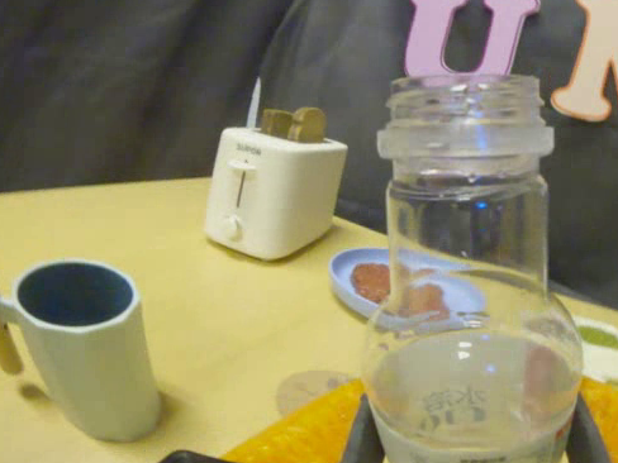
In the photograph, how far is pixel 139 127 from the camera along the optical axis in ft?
2.77

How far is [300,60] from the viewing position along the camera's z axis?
95.7 centimetres

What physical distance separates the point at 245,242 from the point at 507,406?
0.41 metres

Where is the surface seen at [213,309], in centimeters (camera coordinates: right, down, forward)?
(-9.5, 8.2, 38.5)

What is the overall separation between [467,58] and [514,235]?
2.490 feet

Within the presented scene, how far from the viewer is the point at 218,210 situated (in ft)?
1.59

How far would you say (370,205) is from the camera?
0.85 metres

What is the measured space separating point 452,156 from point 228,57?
99.4 centimetres

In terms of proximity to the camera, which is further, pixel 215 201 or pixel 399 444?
pixel 215 201

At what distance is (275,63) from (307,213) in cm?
68.3

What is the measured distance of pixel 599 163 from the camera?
1.787ft

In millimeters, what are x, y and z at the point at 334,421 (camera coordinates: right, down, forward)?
(3, 65, 115)

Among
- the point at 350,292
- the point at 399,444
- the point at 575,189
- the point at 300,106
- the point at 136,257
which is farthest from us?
the point at 300,106

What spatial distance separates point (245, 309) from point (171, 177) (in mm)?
675

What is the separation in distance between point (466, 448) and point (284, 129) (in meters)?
0.48

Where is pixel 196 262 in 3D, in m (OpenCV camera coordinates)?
(-0.133, 0.040, 0.472)

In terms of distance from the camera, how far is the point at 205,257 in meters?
0.49

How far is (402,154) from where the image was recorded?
3.47 inches

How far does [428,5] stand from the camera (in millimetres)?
736

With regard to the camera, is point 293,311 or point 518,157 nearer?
point 518,157

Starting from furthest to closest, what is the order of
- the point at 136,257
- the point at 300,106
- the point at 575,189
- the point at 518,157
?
the point at 300,106, the point at 575,189, the point at 136,257, the point at 518,157

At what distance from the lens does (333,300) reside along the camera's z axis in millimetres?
417

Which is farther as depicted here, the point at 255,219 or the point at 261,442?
the point at 255,219
